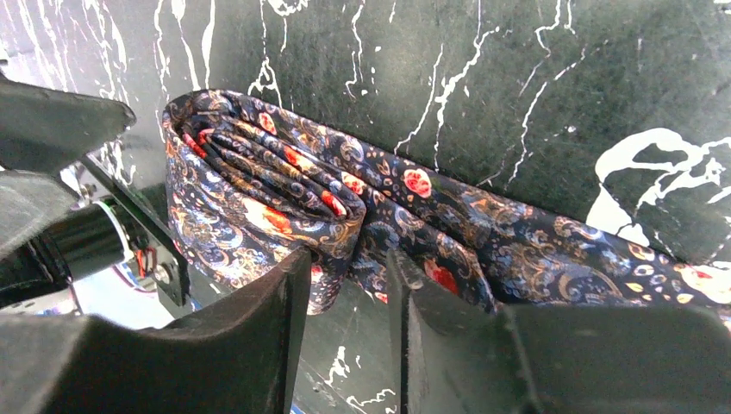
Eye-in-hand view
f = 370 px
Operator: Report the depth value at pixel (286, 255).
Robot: roughly 144mm
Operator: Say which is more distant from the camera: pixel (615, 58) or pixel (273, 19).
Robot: pixel (273, 19)
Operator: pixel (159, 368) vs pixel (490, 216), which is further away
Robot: pixel (490, 216)
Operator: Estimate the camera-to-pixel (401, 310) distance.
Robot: roughly 99mm
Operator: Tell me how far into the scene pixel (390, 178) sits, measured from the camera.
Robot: roughly 144mm
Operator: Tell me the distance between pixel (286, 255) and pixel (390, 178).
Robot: roughly 49mm
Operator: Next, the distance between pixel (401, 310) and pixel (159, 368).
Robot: roughly 64mm
